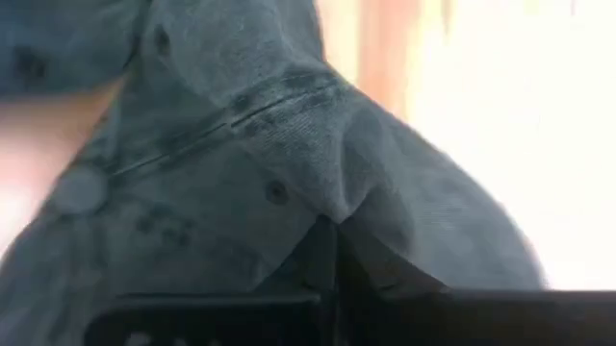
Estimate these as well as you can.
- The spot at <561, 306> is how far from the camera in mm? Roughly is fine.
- 35 millimetres
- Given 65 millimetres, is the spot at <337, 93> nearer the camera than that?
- No
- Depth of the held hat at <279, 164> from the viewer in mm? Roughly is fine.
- 121 millimetres
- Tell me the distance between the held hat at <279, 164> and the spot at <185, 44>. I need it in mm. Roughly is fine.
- 58 millimetres
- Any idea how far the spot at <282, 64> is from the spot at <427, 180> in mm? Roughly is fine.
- 91 millimetres
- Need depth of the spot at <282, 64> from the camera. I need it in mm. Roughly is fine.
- 118 millimetres
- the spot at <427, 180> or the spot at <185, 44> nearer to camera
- The spot at <185, 44>
